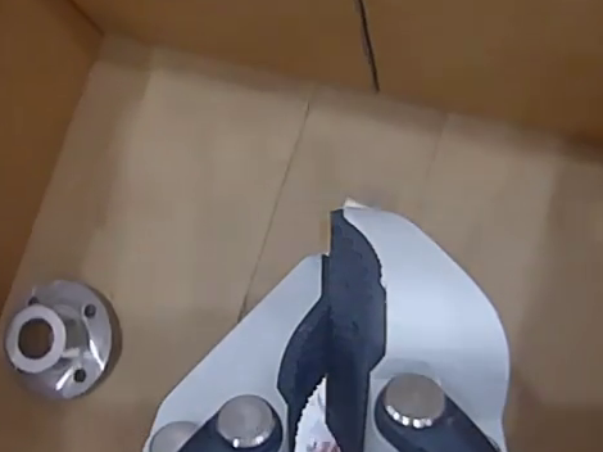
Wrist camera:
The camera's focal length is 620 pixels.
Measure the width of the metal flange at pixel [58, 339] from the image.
4.8cm
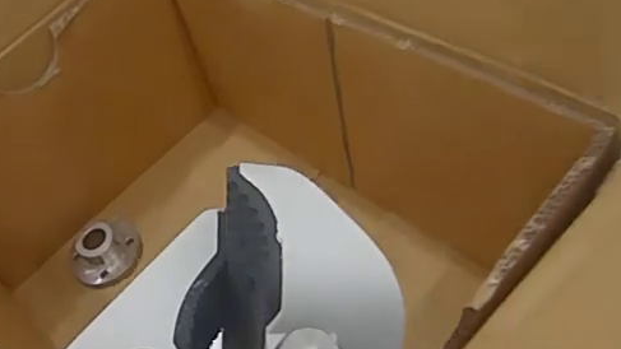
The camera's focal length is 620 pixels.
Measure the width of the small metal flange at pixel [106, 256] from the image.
4.7cm
